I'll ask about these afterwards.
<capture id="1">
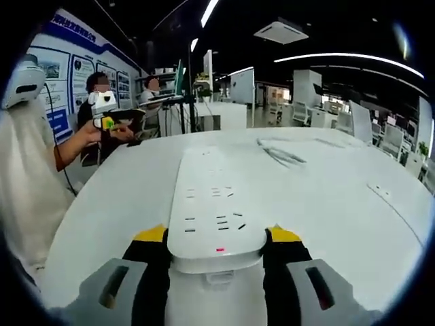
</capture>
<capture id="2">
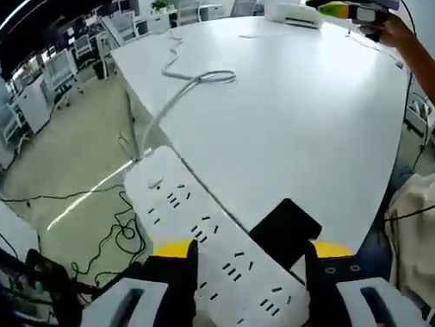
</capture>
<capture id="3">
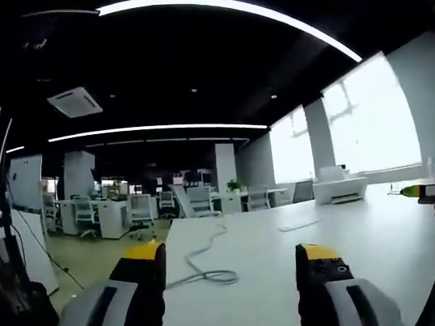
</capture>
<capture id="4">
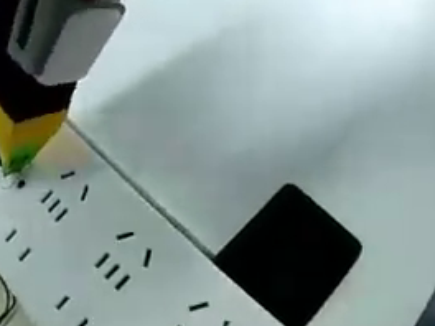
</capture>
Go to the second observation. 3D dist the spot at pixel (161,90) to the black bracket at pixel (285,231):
0.321 m.
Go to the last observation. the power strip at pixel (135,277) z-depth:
0.129 m.
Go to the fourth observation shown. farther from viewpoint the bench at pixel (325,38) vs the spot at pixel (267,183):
The bench at pixel (325,38).
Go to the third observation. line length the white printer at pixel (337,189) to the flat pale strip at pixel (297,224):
0.622 m.
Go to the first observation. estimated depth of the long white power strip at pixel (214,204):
0.119 m.
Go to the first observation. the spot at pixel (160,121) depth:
1.627 m.
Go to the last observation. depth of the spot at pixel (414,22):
0.264 m.
